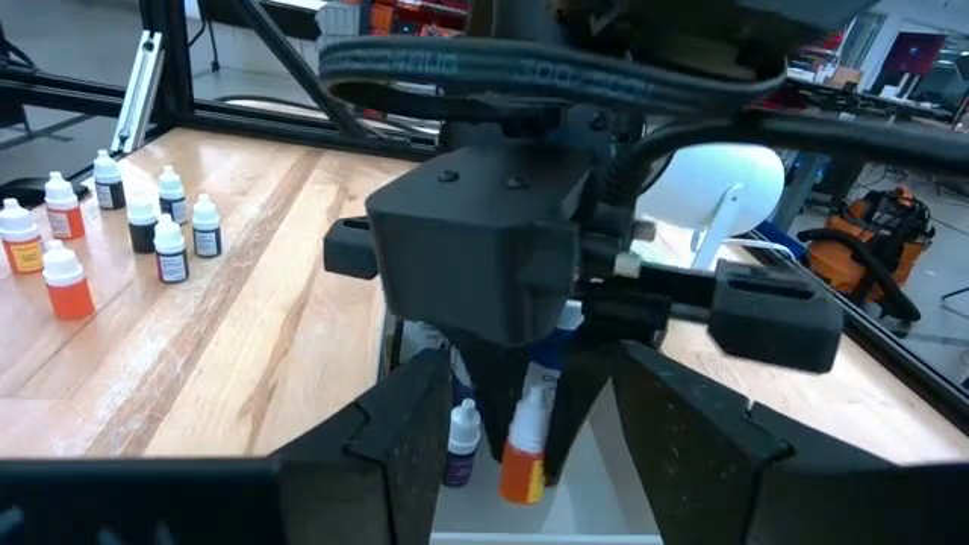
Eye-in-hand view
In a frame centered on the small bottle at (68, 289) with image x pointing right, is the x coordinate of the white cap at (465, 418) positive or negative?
Positive

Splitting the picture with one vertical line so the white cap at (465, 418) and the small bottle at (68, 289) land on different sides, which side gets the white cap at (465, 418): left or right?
Right

